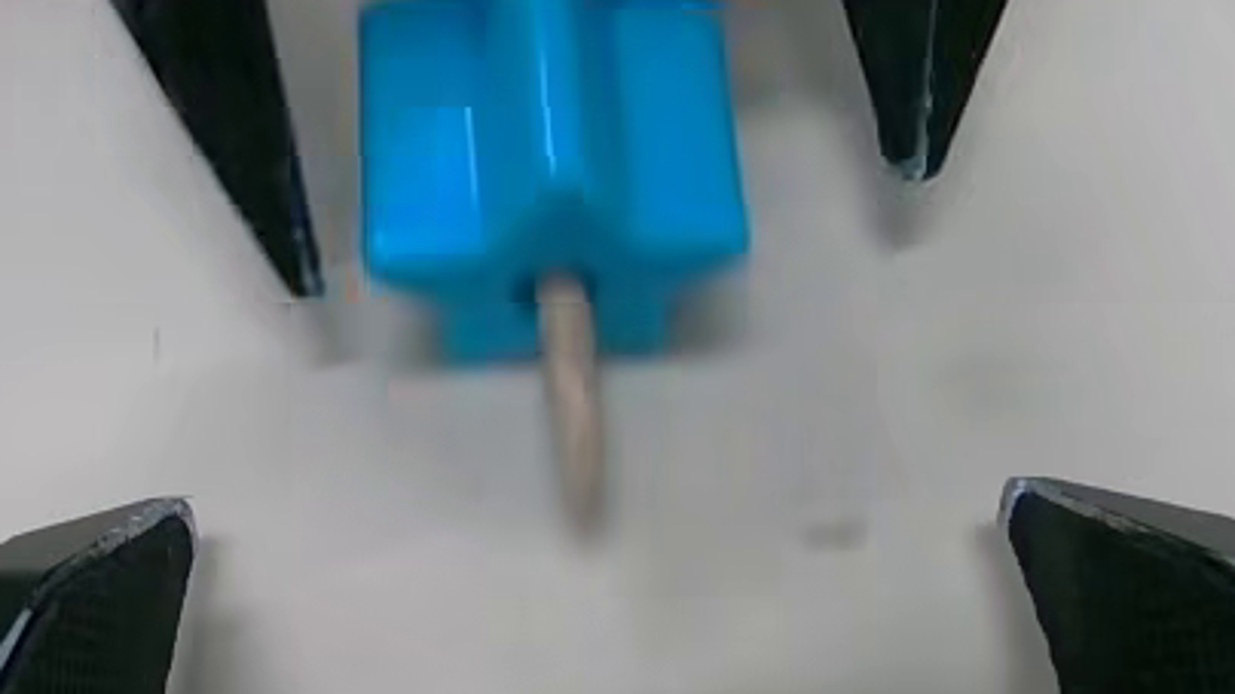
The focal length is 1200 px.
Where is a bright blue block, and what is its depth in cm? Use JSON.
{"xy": [551, 126], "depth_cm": 9.1}
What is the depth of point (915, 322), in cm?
11.9
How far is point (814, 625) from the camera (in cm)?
10.7
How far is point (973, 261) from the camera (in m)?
0.12
